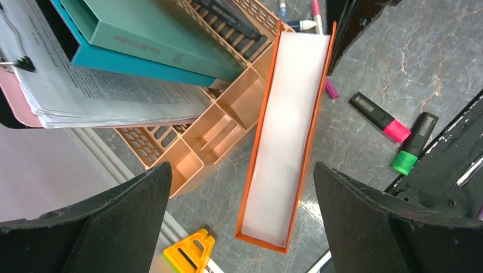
* **left/right shift for the orange book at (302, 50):** right: 2 in
* **the orange book forward separation from the fingertips along the approach axis:** 4 in
